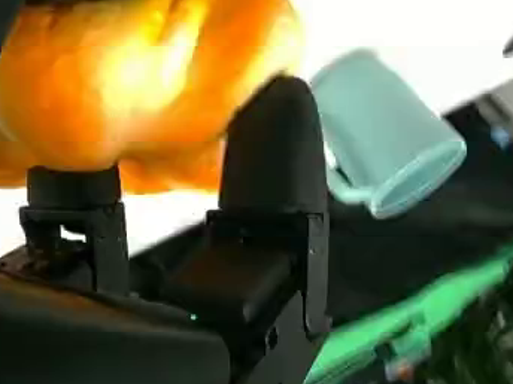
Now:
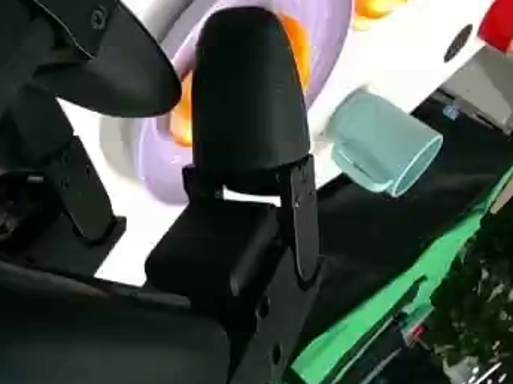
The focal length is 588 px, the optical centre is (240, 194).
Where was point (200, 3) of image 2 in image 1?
out of view
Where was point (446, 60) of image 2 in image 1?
[506, 53]
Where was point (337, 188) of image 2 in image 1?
hidden
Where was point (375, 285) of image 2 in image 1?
[356, 314]
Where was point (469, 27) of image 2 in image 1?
out of view
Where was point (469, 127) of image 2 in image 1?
out of view
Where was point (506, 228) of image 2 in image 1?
out of view
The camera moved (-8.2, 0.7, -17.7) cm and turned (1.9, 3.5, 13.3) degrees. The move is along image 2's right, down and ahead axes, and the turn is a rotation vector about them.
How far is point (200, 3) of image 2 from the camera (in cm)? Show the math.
Match in image 1: out of view, so can't triangulate
Depth by eye ≈ 30.8 cm
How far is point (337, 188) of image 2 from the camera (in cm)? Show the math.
Match in image 1: hidden, so can't triangulate
Depth by eye ≈ 110.8 cm
